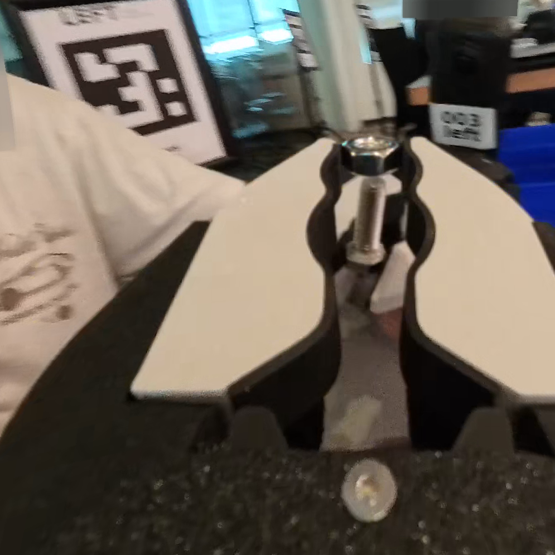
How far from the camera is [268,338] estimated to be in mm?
76

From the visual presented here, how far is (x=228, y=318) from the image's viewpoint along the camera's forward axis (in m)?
0.079

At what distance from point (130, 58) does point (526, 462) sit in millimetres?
755

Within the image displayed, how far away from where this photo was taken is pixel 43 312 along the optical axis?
45.7cm

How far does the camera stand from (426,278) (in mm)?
79

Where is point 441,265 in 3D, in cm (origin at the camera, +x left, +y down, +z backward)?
(-3.0, -0.2, -8.0)

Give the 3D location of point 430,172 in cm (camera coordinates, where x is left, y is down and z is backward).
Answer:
(-3.7, -2.5, -10.2)

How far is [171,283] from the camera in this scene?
0.087m

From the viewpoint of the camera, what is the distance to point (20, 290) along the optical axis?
44.4cm

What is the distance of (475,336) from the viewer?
6.9 cm

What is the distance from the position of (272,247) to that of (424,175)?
0.041 meters

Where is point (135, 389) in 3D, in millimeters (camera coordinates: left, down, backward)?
(18, 14, -73)

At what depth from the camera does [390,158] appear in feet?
0.411

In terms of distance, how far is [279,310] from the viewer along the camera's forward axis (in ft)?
0.260
